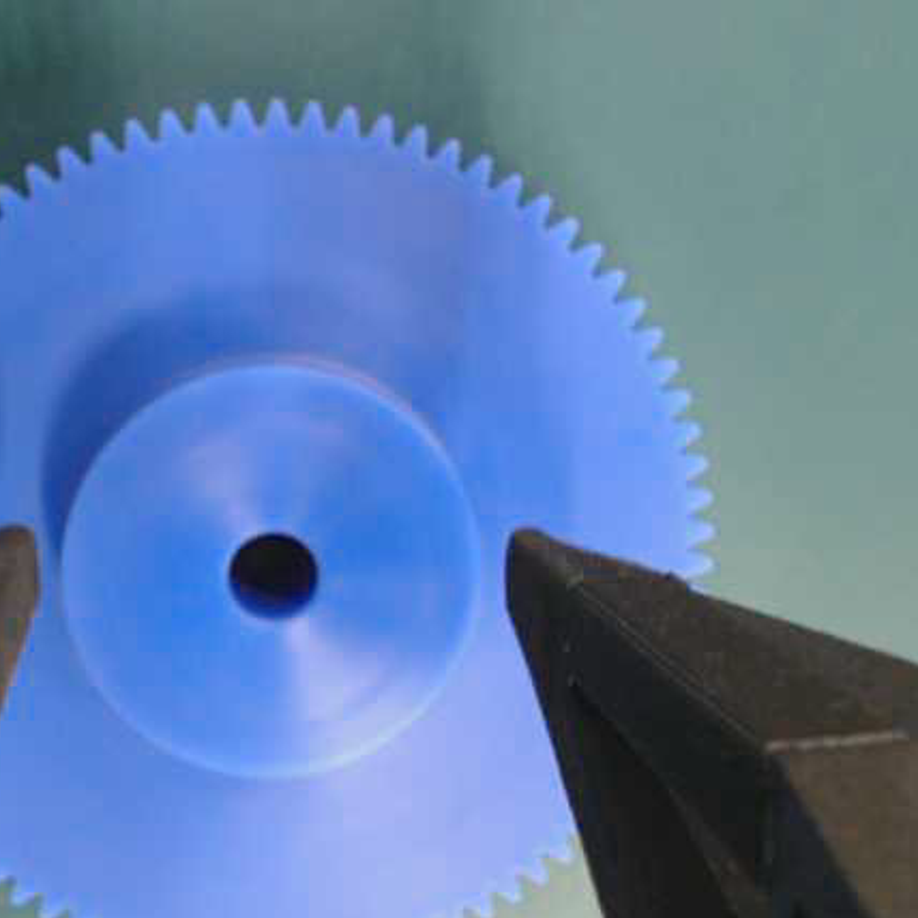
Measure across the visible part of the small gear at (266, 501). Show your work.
Physical size ≈ 11.7 cm
Endpoints: (92, 140), (465, 913)
Size in pixels = sqrt((465 - 92)^2 + (913 - 140)^2) = 858 px
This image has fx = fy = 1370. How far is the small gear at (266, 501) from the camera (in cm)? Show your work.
Depth = focal length * physical size / size in pixels = 1370 * 11.7 / 858 = 18.7 cm
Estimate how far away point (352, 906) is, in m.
0.192
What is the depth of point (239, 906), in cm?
19.1
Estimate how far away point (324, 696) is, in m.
0.181
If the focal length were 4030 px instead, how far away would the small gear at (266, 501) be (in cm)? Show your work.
Depth = focal length * physical size / size in pixels = 4030 * 11.7 / 858 = 55.0 cm
